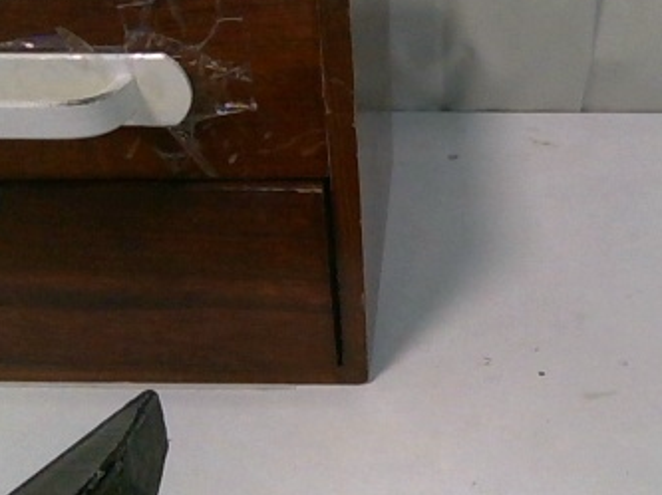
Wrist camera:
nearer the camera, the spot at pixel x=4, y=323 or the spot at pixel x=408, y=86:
the spot at pixel x=4, y=323
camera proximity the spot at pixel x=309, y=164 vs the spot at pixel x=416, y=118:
the spot at pixel x=309, y=164
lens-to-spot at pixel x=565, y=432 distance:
0.367 m
